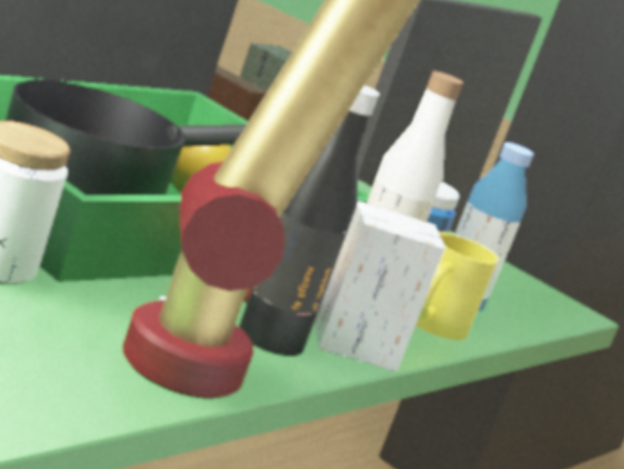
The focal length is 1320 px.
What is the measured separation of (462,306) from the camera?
1.271 metres

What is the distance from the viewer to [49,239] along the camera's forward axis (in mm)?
1096

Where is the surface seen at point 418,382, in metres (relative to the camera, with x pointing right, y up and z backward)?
(0.095, -0.132, -1.195)

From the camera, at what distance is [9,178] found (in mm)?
1008

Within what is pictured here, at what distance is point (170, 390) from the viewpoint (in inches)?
38.38

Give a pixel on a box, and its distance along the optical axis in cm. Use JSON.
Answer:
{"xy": [378, 287], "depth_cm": 113.2}

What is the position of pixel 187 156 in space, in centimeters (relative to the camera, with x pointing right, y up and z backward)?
(-13.0, 8.1, -136.6)

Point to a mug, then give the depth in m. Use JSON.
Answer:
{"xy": [456, 288], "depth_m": 1.264}

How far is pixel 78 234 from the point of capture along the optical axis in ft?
3.548

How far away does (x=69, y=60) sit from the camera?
1.653m

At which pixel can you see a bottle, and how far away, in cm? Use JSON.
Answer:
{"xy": [310, 241], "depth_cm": 107.4}

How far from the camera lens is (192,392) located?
0.974 metres

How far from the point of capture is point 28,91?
1264 millimetres
